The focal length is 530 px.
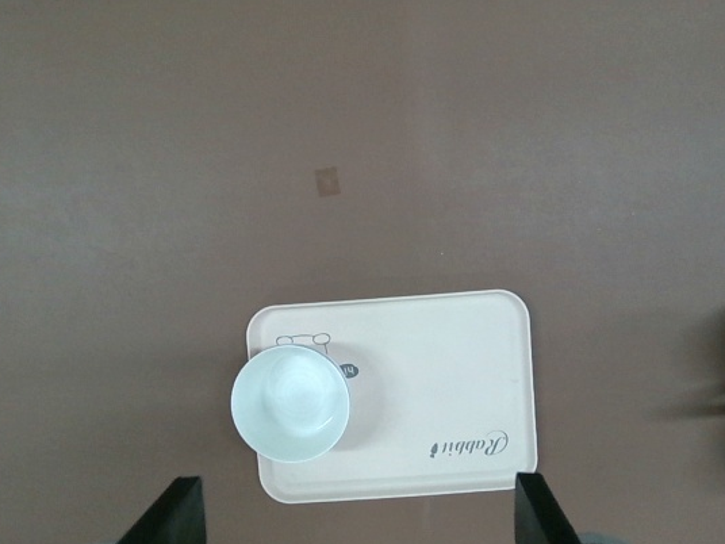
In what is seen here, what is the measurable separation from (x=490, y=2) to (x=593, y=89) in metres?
0.144

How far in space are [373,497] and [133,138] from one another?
47.6cm

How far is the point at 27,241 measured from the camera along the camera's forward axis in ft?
1.985

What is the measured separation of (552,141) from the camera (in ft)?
1.813

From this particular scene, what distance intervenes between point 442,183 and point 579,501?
0.383 meters

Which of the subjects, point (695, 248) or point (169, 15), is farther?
point (169, 15)

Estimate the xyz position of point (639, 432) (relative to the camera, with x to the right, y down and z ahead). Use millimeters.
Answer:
(305, 177, 552)

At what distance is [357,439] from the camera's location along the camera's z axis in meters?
0.577

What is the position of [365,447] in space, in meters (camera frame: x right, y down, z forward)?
(0.004, 0.194, 0.576)

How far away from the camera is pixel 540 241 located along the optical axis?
55.6 cm

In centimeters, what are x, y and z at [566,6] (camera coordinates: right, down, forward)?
(21.6, -28.2, 54.7)

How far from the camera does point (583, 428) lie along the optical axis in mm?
557

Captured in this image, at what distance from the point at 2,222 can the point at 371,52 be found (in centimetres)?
45.0

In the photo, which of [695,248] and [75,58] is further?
[75,58]

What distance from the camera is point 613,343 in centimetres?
55.2

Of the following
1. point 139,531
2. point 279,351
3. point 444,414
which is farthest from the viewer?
point 444,414

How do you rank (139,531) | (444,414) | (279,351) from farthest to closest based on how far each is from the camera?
(444,414) → (279,351) → (139,531)

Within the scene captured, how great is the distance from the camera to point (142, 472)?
60.1 centimetres

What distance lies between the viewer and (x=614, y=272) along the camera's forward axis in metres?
0.550

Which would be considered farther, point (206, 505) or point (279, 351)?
point (206, 505)

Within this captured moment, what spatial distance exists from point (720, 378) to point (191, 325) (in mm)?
585

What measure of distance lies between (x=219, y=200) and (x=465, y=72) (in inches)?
11.80

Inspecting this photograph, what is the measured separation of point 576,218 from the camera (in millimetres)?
552
